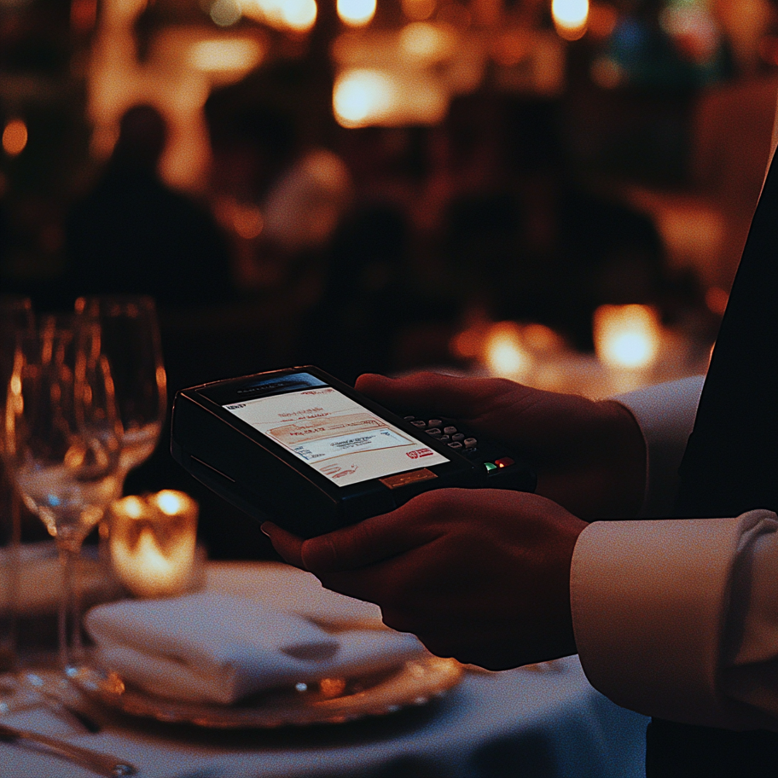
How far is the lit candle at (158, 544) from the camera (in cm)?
134.4
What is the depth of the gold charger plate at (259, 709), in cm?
113.3
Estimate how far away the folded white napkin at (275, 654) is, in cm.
115.8
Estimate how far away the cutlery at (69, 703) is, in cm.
116.0
